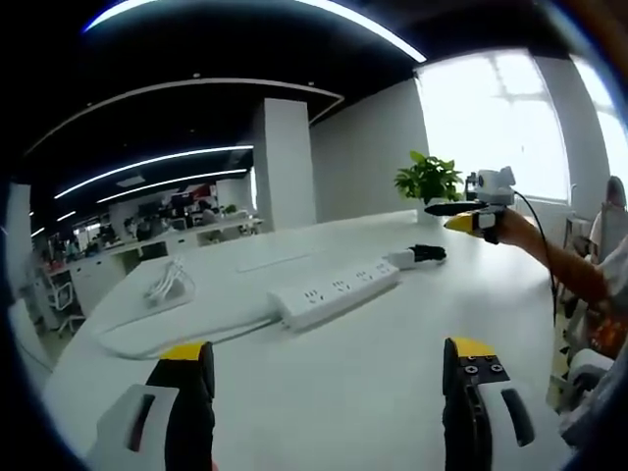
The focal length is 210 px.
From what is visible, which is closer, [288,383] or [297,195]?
[288,383]

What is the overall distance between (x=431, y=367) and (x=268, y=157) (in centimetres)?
310.5

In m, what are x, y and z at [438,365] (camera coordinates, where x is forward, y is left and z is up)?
(0.143, -0.103, -0.107)

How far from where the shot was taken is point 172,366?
64 millimetres

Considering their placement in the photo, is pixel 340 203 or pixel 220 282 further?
pixel 340 203

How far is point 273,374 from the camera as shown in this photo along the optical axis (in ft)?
0.53

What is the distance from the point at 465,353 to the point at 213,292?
0.42 meters

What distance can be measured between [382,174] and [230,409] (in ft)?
9.94

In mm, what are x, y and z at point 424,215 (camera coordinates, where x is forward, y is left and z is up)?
(914, -487, 149)

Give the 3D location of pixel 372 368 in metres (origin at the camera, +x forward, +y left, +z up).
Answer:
(0.159, -0.044, -0.109)

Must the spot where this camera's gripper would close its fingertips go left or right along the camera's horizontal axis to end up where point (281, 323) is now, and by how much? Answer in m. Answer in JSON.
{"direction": "left", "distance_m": 0.053}

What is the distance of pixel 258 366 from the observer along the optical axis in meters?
0.17

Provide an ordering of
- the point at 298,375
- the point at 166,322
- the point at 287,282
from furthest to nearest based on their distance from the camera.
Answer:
the point at 287,282 → the point at 166,322 → the point at 298,375

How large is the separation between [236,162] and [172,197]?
1.92 meters

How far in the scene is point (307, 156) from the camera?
3098mm

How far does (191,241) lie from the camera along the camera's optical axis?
6.504 feet

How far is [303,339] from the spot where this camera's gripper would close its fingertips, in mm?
111

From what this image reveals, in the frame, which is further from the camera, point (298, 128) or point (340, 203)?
point (340, 203)

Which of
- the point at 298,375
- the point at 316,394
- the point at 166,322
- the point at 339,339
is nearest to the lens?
the point at 316,394

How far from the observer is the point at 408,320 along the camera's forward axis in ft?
0.74

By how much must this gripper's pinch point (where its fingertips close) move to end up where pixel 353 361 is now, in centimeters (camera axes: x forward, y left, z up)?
(4.8, -3.1, -5.8)

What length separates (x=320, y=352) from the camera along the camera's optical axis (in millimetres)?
191

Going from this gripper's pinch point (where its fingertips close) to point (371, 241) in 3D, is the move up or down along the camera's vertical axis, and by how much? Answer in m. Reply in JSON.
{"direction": "up", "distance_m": 0.065}

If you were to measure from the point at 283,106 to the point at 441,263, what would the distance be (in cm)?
337.1

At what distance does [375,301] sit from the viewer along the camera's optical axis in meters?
0.29

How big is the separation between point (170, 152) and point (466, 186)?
5.25 m

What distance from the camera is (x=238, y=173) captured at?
4588 mm
